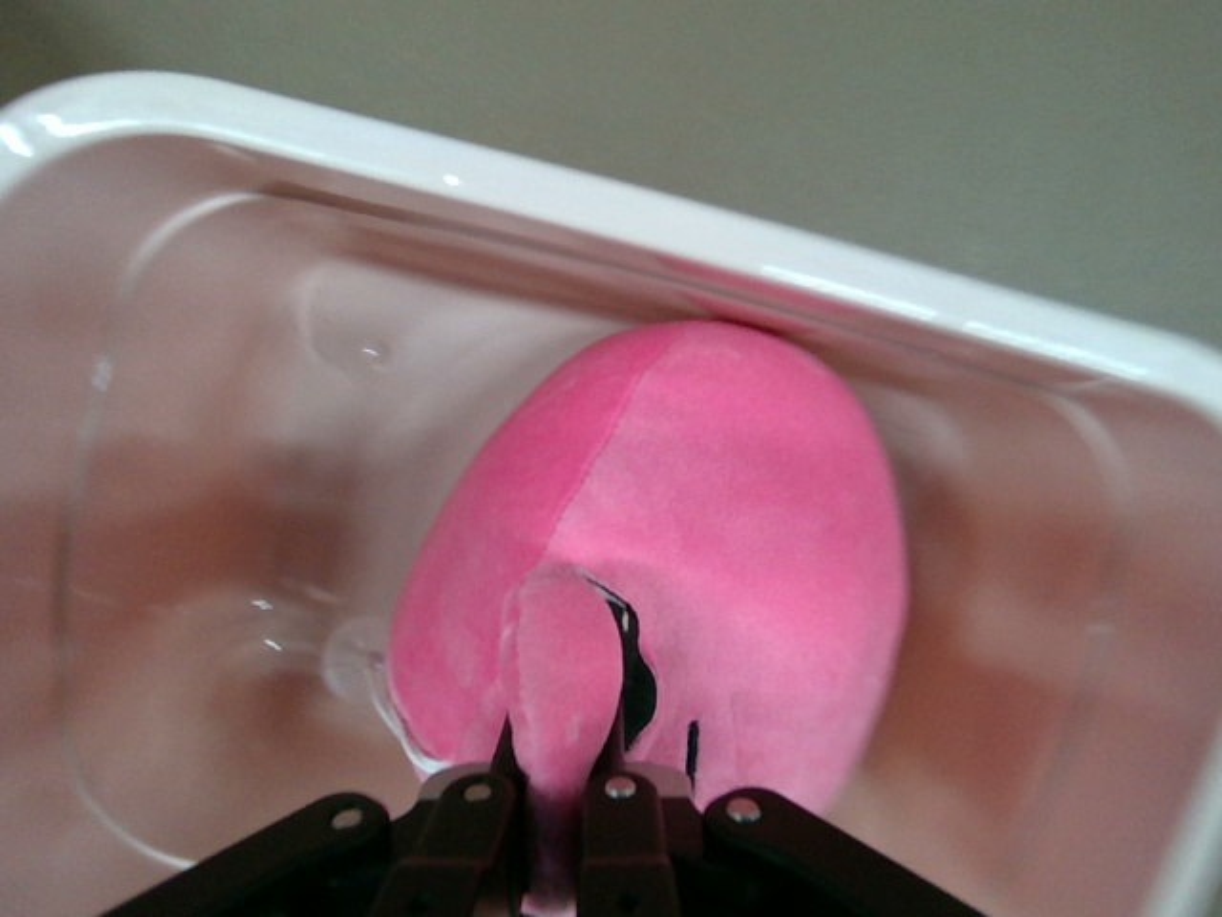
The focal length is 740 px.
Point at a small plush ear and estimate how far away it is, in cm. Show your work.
Pixel: (562, 660)
Endpoints: (514, 741), (609, 728)
Apparent size = sqrt((609 - 514)^2 + (741 - 728)^2) = 96 px
Actual size: about 1.7 cm
Depth = focal length * actual size / apparent size = 740 * 1.7 / 96 = 13.1 cm
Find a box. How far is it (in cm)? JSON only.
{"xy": [281, 306], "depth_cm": 27.8}
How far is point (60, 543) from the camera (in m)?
0.20
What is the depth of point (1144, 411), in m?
0.18
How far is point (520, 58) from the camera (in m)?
0.28
